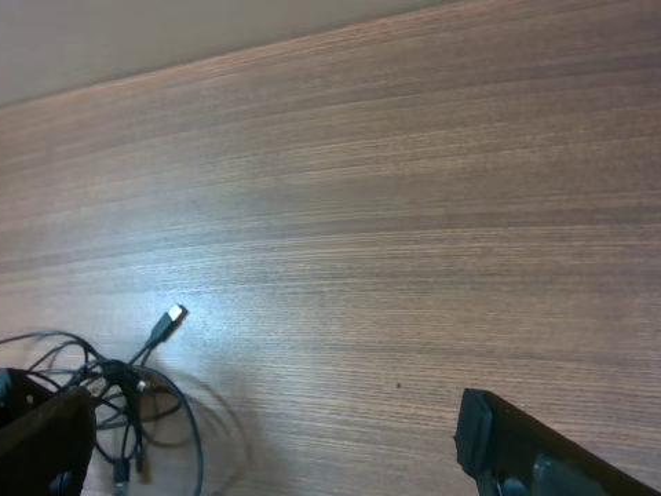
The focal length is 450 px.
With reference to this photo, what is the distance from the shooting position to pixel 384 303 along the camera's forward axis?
1.212ft

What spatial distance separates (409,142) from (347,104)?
0.08 meters

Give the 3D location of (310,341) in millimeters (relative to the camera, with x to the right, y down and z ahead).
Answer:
(-17, 78, 376)

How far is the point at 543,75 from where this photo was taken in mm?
394

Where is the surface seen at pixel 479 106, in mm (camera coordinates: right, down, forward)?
(128, -122, 401)

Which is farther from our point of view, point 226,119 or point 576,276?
point 226,119

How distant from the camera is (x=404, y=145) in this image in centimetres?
40.8

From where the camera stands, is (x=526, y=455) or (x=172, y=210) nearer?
(x=526, y=455)

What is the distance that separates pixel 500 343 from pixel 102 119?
0.50 m

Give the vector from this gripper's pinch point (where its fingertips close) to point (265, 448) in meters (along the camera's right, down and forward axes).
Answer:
(-0.043, 0.128, 0.263)

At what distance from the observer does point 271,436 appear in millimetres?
360

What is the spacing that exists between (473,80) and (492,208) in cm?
12.4

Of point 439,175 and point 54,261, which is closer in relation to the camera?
point 439,175

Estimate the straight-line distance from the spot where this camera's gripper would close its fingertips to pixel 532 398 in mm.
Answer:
282

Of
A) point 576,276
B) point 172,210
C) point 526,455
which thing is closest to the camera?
point 526,455

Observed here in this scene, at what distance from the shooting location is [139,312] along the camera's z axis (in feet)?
1.40

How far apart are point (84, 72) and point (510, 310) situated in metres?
0.56

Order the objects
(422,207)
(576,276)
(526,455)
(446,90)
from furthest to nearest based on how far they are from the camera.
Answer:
(446,90), (422,207), (576,276), (526,455)

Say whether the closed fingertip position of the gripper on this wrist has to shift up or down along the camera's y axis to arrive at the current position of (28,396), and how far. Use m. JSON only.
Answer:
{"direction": "down", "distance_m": 0.068}

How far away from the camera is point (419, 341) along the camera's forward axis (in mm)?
353

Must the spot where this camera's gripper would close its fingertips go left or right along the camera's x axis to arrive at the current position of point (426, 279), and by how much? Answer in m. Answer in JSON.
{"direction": "right", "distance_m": 0.086}

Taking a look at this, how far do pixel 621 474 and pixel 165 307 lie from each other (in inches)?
16.13

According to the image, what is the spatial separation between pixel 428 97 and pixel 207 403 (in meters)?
0.34

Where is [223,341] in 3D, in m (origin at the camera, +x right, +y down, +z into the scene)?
(-0.097, 0.084, 0.396)

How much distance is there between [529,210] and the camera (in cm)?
36.4

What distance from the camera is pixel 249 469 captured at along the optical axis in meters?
0.36

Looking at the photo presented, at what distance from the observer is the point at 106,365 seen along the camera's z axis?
0.42 meters
